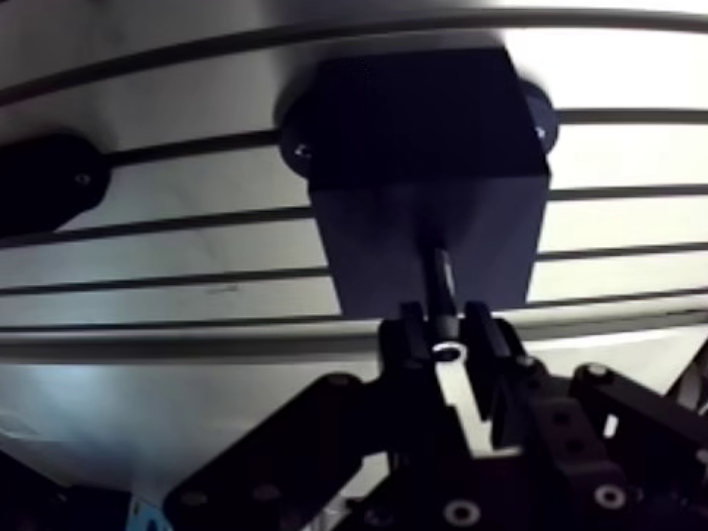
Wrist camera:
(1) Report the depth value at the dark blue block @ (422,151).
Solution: 0.173 metres
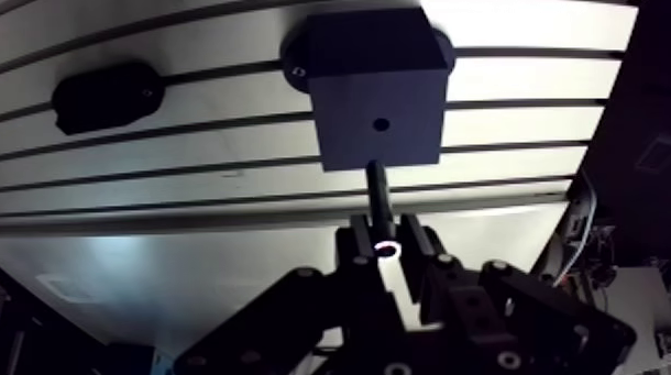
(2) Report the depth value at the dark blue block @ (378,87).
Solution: 0.217 metres
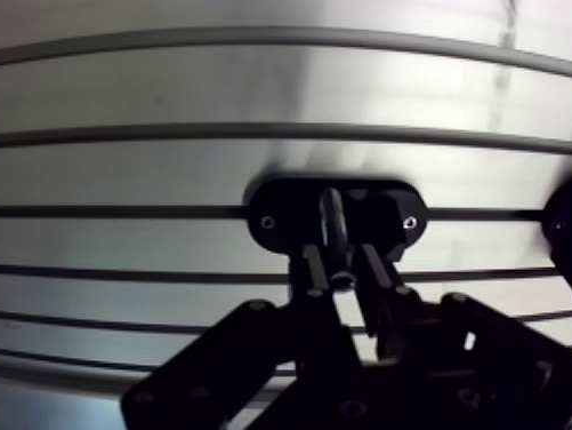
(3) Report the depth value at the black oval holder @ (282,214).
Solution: 0.238 metres
